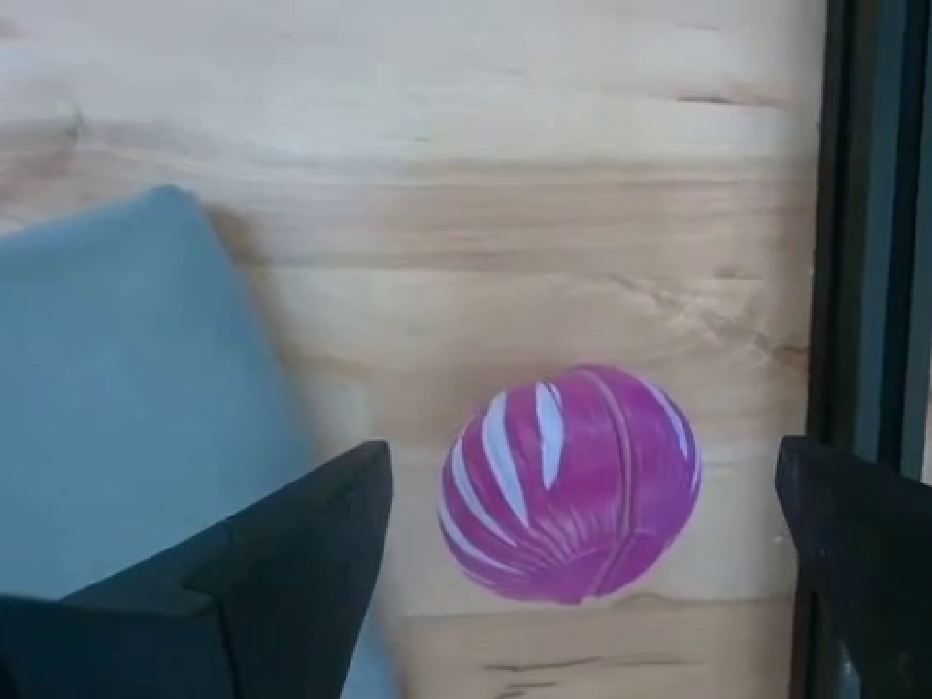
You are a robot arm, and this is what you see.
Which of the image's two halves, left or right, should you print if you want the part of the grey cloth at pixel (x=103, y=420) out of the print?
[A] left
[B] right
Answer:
B
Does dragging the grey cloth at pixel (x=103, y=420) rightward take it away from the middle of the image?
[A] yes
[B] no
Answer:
B
